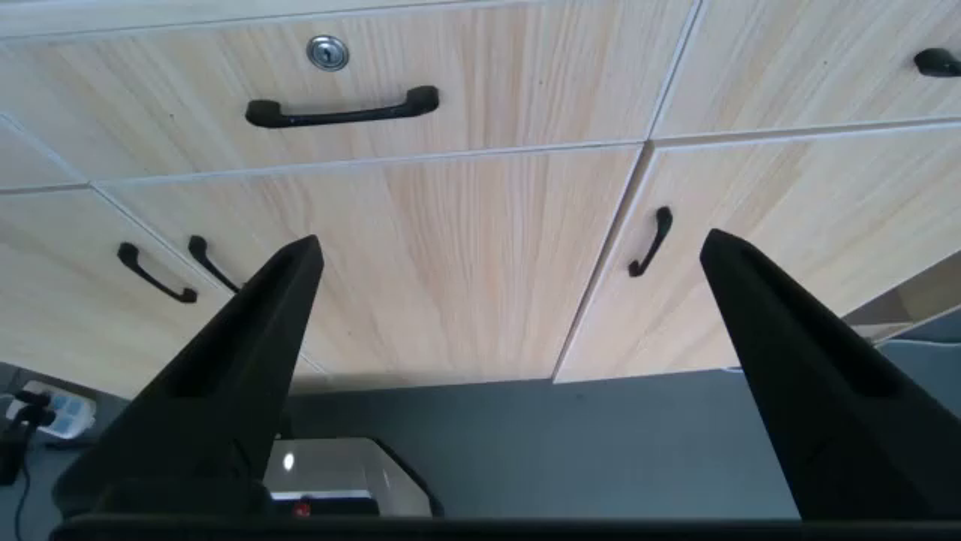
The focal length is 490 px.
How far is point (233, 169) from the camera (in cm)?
39.3
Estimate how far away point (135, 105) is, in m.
0.323
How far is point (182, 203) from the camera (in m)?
0.431
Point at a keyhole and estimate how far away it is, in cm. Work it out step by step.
Pixel: (326, 54)
Edge pixels: (307, 53), (349, 53)
Size in the image = 349 - 307 = 42 px
Actual size: about 2.5 cm
Distance from the camera = focal length * actual size / size in the image = 490 * 2.5 / 42 = 29.2 cm
